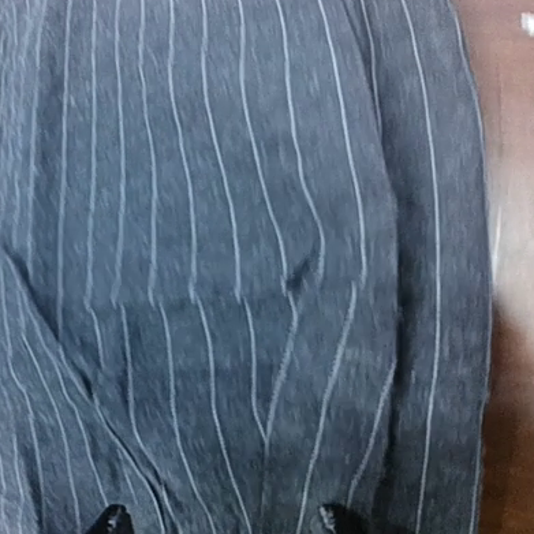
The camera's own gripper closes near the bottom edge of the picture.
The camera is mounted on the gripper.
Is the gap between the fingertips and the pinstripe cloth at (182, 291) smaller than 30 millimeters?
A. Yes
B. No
B.
